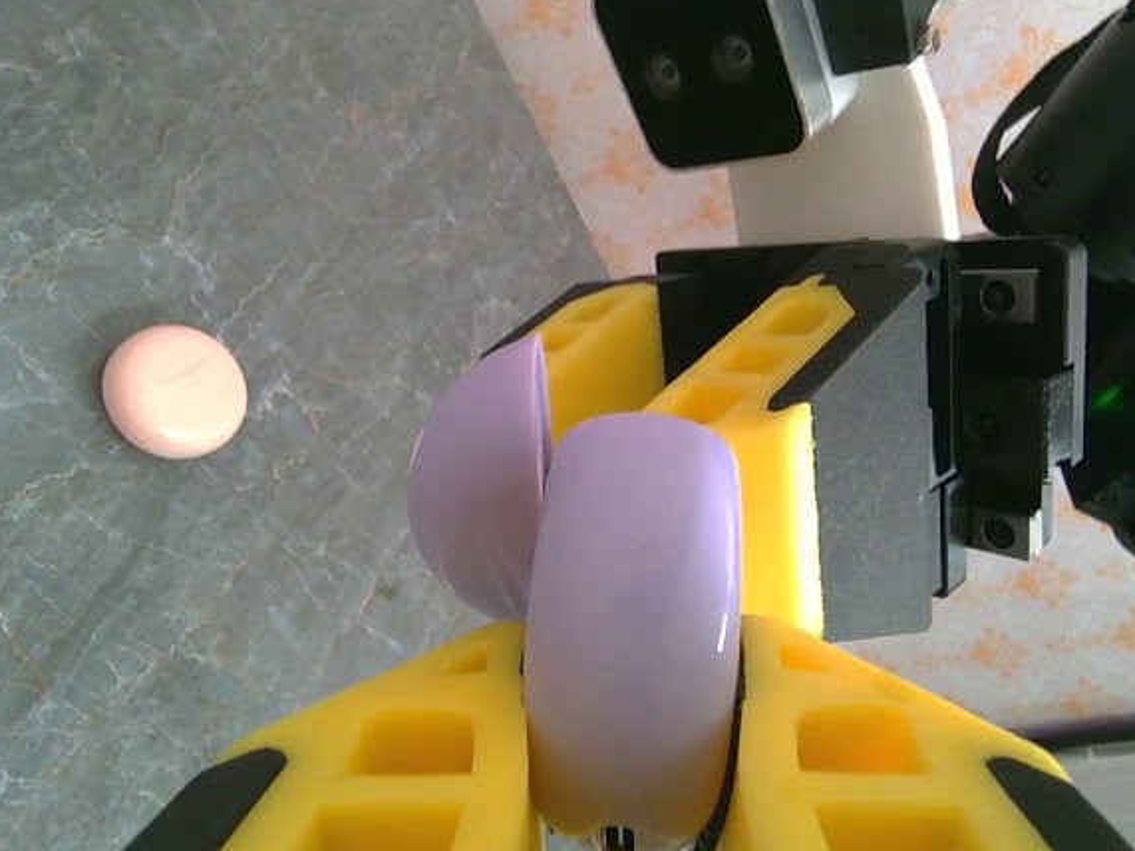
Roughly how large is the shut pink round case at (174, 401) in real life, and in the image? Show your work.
Actual span ≈ 4.8 cm
Opposite edges: (174, 325), (174, 458)
Span in pixels = 458 - 325 = 133 px
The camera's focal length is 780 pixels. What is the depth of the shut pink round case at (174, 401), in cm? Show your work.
Depth = focal length * actual span / span in pixels = 780 * 4.8 / 133 = 28.2 cm
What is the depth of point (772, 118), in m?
0.148
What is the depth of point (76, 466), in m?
0.259
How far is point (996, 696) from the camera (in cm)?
77.0
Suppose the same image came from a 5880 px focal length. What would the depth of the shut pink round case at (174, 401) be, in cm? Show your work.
Depth = focal length * actual span / span in pixels = 5880 * 4.8 / 133 = 212.2 cm
